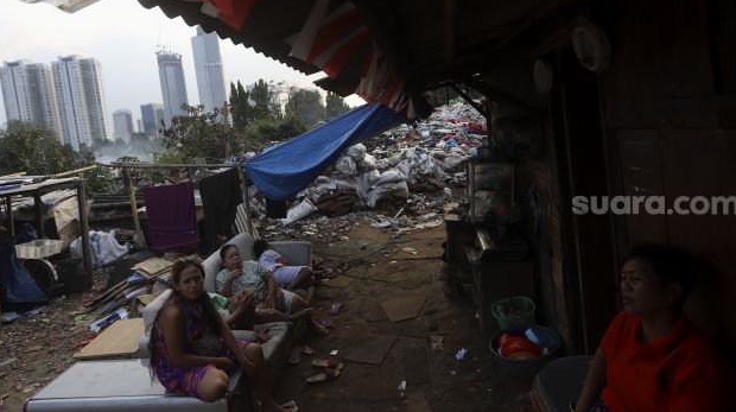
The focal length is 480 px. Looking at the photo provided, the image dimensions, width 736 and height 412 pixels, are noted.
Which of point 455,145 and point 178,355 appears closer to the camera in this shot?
point 178,355

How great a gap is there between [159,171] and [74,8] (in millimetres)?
13120

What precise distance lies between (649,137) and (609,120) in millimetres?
498

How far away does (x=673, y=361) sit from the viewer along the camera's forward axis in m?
1.49

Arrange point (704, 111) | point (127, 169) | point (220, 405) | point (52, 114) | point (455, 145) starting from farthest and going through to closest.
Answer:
point (52, 114)
point (455, 145)
point (127, 169)
point (220, 405)
point (704, 111)

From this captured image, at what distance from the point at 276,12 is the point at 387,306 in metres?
4.53

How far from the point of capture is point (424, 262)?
24.0ft

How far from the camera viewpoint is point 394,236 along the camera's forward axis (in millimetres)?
9065

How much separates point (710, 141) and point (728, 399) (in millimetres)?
784

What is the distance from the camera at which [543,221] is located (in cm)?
416

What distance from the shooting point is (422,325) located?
17.0ft

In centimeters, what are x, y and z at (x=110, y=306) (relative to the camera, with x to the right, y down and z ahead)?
(-346, 136, 650)

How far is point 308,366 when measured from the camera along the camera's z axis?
4.56m

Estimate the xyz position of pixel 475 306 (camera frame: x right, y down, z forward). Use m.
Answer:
(1.20, 1.12, 5.30)

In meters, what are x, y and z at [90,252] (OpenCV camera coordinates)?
(-4.69, 0.78, 8.17)

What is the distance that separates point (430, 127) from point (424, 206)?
20.5ft

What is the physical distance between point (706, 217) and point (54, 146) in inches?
744

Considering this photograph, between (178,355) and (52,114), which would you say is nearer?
(178,355)

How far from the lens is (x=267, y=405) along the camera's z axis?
3.63m

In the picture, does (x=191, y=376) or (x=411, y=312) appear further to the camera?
(x=411, y=312)

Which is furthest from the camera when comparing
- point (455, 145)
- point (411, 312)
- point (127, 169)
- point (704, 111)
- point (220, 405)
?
point (455, 145)

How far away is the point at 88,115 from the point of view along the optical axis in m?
44.2

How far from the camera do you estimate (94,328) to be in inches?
240
